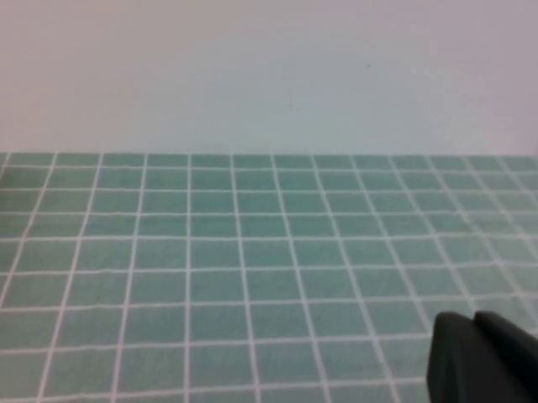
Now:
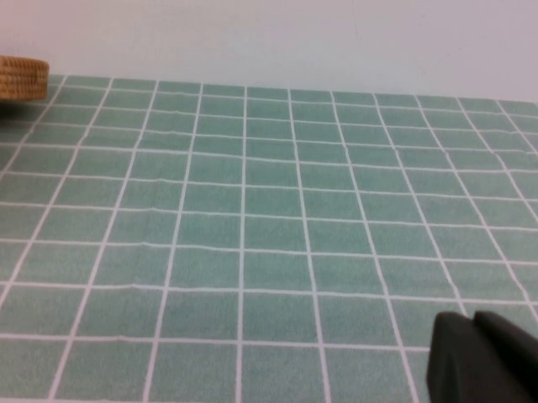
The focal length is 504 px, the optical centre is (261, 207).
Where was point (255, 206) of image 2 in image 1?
[199, 292]
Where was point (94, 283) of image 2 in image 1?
[44, 395]
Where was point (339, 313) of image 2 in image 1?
out of view
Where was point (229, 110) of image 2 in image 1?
[174, 183]
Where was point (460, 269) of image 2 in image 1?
[392, 348]
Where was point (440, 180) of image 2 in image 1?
[374, 249]
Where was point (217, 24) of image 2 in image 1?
[158, 101]
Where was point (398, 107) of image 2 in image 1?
[334, 169]
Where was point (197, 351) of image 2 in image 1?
out of view
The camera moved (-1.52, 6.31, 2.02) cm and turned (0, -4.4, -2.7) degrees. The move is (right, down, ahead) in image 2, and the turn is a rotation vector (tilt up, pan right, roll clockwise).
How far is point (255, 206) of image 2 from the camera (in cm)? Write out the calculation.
Same point in image 1: (199, 292)
Lens distortion: small
With the camera's turn undone = (199, 292) rotated by (0, 4.4, 2.7) degrees = (234, 289)
Parallax in y = 289 − 206 = 83 px
Pixels from centre = 289 − 207 = 82 px
Depth = (focal length × move down − pixels from centre × move ahead) ÷ parallax = (504 × 6.31 − 82 × 2.02) ÷ 83 = (3180.24 − 165.64) ÷ 83 = 3014.6 ÷ 83 = 36.3 cm
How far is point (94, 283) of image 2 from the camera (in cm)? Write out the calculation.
Same point in image 1: (44, 395)
Lens distortion: small
With the camera's turn undone = (44, 395) rotated by (0, 4.4, 2.7) degrees = (80, 380)
Parallax in y = 380 − 283 = 97 px
Pixels from centre = 380 − 207 = 173 px
Depth = (focal length × move down − pixels from centre × move ahead) ÷ parallax = (504 × 6.31 − 173 × 2.02) ÷ 97 = (3180.24 − 349.46) ÷ 97 = 2830.78 ÷ 97 = 29.2 cm
